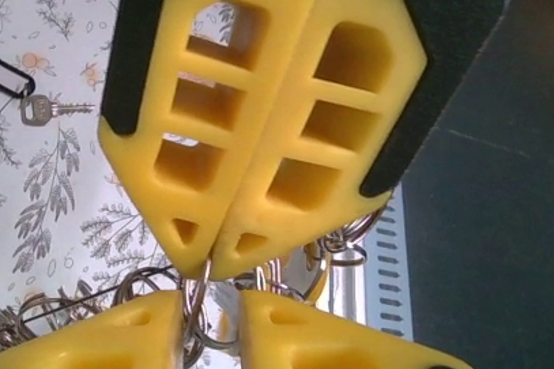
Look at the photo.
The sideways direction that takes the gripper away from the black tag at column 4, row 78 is right.
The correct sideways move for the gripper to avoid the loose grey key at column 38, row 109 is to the right.
